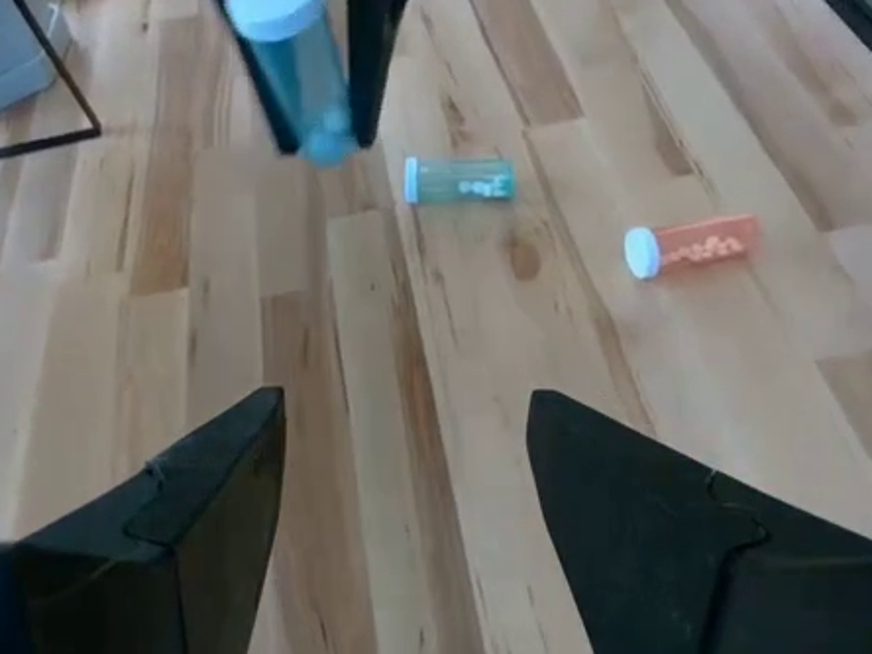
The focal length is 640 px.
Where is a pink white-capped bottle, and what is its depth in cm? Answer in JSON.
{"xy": [668, 248], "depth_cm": 33.3}
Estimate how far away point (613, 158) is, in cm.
38.7
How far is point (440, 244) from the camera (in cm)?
37.4
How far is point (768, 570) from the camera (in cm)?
5.5
